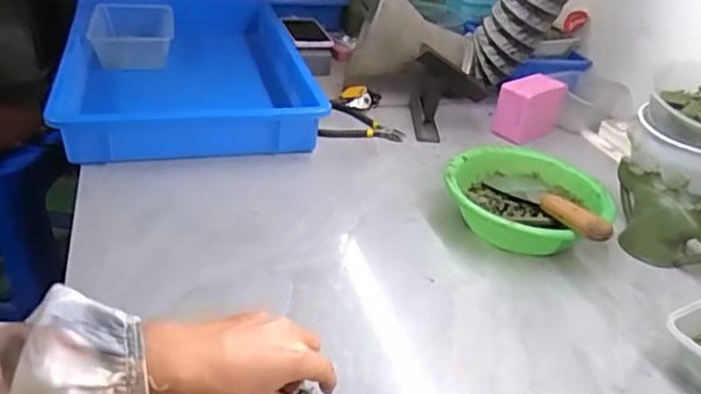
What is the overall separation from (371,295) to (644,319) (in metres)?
0.298

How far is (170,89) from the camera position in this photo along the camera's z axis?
3.488ft

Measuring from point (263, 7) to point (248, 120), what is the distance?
1.809 ft

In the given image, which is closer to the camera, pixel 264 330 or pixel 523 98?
pixel 264 330

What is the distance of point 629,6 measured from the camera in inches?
42.44

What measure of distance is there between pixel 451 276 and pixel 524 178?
22.5cm

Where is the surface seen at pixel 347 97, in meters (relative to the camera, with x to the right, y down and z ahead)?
(-0.006, -0.175, 1.035)

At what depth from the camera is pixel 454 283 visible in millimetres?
662

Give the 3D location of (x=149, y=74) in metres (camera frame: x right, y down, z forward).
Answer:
(-0.371, -0.225, 1.085)

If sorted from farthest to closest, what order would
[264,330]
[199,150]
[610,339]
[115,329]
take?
[199,150] → [610,339] → [264,330] → [115,329]

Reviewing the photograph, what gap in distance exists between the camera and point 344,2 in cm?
137.2

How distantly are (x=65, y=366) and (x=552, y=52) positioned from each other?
3.415 feet

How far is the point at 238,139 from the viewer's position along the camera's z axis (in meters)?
0.835

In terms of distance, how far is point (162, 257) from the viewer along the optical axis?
0.669 metres

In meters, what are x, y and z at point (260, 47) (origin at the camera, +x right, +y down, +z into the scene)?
(-0.192, -0.316, 1.250)

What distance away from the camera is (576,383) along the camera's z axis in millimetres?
557

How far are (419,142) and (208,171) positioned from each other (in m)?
0.341

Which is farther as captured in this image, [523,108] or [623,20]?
[623,20]

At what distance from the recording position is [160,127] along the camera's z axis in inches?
31.02

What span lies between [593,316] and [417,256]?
0.200m

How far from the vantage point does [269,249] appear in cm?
68.9

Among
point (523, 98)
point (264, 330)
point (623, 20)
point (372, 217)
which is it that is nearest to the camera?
point (264, 330)
